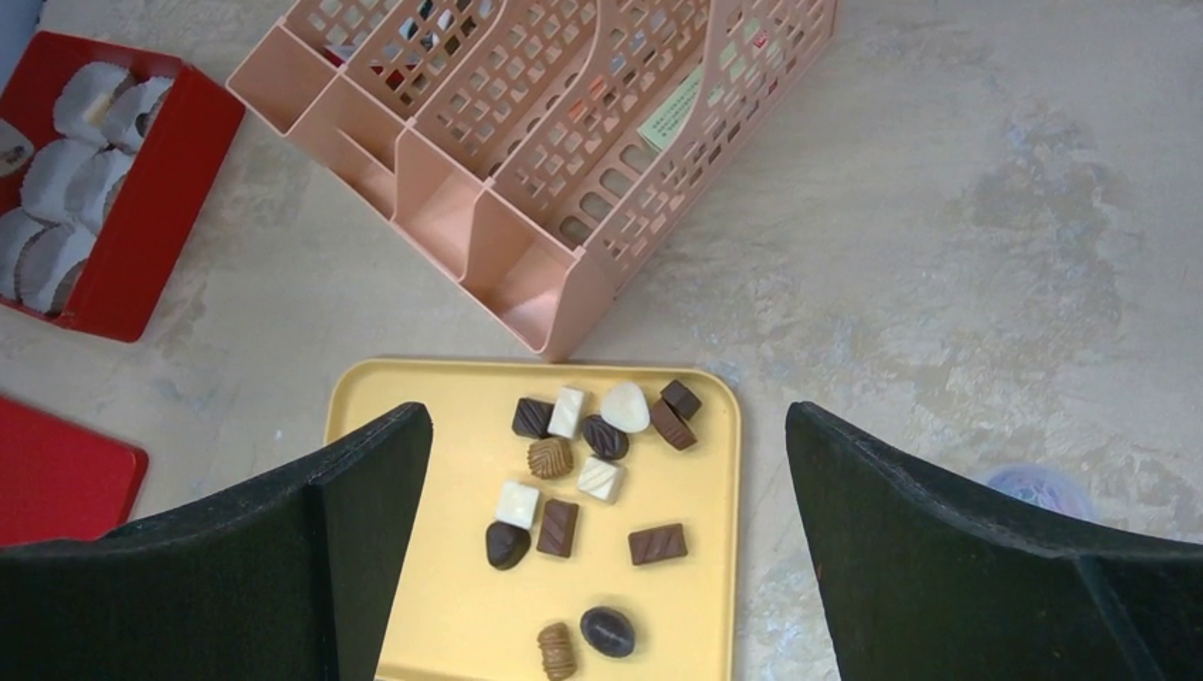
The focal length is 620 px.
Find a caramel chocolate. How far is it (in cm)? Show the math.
Pixel: (674, 432)
Edge pixels: (652, 407), (689, 446)
Span in the image = sqrt((689 - 652)**2 + (446 - 407)**2) = 54 px
Actual span ~ 3.4 cm
Depth = focal length * actual span / span in the image = 620 * 3.4 / 54 = 39.0 cm
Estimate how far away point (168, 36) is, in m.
0.622
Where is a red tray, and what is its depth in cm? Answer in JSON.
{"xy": [169, 180], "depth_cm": 52.7}
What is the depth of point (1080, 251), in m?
0.381
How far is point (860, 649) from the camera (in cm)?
10.6
